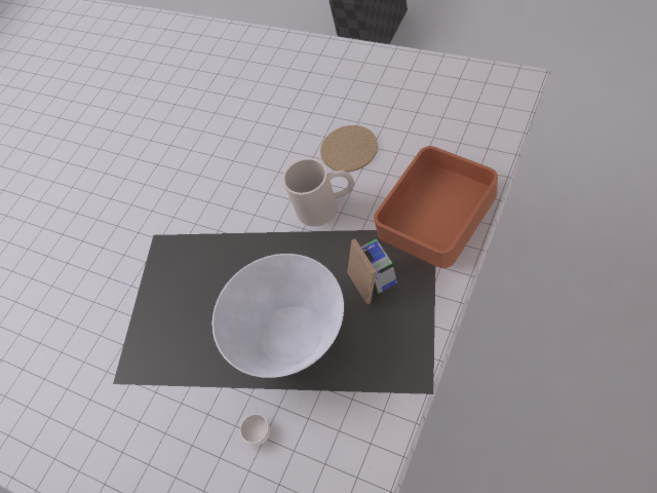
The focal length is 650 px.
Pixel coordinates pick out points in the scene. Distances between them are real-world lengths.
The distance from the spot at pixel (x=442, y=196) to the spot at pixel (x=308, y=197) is 21.7 cm.
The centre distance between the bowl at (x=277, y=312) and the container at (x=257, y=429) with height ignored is 14.7 cm.
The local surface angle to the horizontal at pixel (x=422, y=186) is 0 degrees.
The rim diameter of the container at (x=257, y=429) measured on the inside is 3.8 cm.
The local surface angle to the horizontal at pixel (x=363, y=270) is 73 degrees.
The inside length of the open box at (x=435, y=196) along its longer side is 15.8 cm.
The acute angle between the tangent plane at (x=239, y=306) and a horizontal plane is 60 degrees.
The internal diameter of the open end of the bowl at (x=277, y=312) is 18.4 cm.
